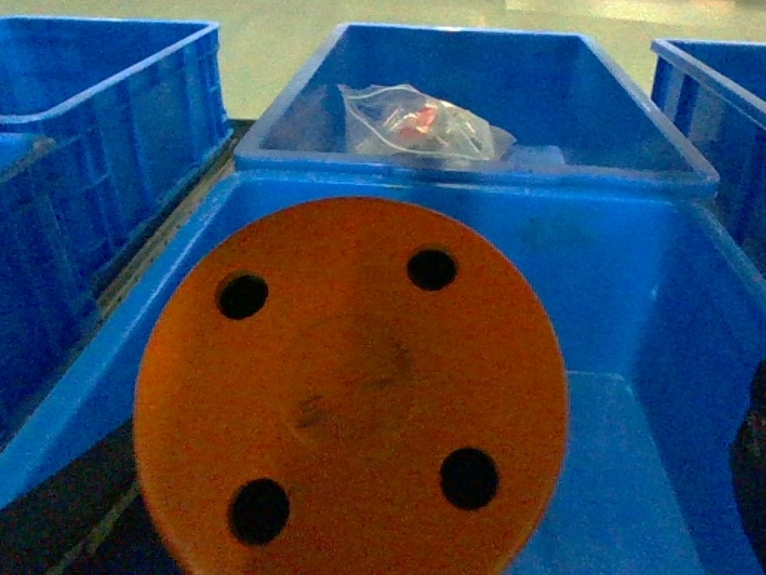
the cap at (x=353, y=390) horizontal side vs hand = Left
